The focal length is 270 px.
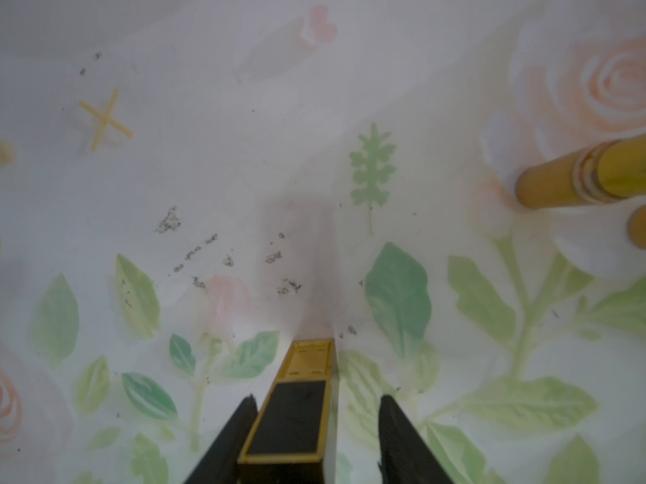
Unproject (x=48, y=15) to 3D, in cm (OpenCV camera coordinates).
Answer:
(-14.5, -11.2, 14.5)

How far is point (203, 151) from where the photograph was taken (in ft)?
0.463

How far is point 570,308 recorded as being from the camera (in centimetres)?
12.9

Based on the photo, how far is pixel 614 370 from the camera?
12.8 cm

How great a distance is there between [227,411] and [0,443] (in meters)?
0.154

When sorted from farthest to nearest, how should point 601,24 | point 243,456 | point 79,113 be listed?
1. point 79,113
2. point 601,24
3. point 243,456

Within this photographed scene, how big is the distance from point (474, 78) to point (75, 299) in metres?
0.235

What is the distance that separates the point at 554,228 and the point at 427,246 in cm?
5.7

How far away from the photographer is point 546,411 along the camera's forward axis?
13.2 cm

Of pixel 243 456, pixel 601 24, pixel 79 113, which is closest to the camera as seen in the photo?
pixel 243 456

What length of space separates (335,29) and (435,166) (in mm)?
77

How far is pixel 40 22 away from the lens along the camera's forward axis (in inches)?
5.73

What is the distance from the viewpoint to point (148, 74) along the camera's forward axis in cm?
14.2

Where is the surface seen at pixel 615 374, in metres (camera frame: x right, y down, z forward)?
(0.138, 0.058, 0.128)

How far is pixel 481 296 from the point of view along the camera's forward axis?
132 mm

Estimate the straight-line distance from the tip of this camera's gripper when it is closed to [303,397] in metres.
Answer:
0.006

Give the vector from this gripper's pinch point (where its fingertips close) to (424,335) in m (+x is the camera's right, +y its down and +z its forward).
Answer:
(0.052, -0.010, 0.042)

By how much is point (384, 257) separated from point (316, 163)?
5.5 cm

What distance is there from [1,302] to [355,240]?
0.695ft

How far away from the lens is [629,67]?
0.402 feet

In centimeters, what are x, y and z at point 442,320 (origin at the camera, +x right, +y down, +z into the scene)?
(5.9, 3.6, 13.4)

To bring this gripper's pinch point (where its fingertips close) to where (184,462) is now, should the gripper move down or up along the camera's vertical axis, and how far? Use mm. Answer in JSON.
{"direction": "down", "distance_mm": 65}

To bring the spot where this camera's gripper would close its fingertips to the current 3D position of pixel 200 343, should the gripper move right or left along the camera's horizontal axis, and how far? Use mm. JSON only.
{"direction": "left", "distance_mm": 66}

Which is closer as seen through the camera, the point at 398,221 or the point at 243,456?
the point at 243,456

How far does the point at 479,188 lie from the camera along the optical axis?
13.0 cm

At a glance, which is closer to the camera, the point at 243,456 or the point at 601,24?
the point at 243,456
